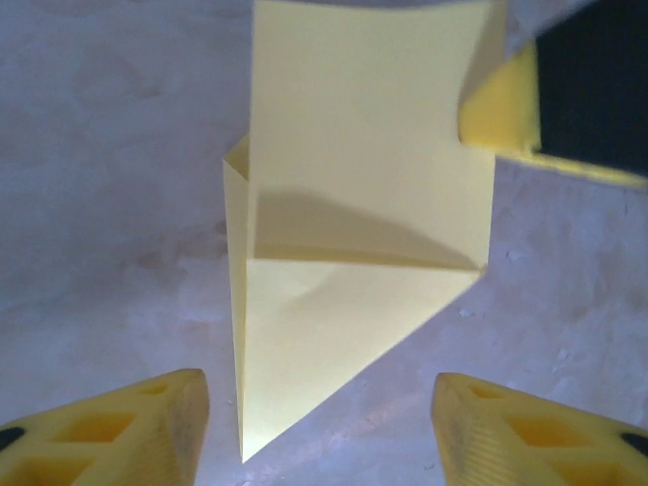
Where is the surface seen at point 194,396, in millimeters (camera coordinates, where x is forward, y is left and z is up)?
(85, 26, -32)

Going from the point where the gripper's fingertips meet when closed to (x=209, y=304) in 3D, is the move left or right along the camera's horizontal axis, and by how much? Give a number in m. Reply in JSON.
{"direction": "left", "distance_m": 0.050}

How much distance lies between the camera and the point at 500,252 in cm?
24.3

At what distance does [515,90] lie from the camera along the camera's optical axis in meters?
0.12

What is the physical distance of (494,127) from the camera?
0.437 feet

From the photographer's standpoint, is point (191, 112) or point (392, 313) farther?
point (191, 112)

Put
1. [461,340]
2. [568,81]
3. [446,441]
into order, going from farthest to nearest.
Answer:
[461,340] → [568,81] → [446,441]

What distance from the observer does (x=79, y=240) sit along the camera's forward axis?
0.543ft

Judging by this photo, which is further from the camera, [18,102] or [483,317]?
[483,317]

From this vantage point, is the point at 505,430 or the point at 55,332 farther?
the point at 55,332

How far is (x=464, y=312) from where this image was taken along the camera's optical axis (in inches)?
9.06

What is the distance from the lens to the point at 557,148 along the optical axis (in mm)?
117

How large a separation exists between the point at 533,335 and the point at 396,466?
4.64 inches

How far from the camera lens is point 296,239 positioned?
0.16 m

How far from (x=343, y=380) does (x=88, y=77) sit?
170 millimetres

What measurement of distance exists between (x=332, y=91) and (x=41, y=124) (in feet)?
0.40

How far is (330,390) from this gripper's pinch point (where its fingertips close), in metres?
0.08

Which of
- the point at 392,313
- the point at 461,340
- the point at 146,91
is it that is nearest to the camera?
the point at 392,313

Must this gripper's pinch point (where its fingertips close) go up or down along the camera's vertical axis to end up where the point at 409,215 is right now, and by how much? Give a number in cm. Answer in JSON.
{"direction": "up", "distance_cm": 4.6}

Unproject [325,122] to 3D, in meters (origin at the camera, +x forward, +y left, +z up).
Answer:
(0.159, -0.003, 0.050)

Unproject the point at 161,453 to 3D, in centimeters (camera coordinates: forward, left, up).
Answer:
(6.9, 2.7, -3.6)

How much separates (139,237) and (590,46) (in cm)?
17.5

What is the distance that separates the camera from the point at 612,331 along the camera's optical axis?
0.892ft

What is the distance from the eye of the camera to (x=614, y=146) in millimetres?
109

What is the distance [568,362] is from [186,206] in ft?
0.83

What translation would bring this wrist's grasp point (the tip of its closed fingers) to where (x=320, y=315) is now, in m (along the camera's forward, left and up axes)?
(0.064, 0.000, 0.007)
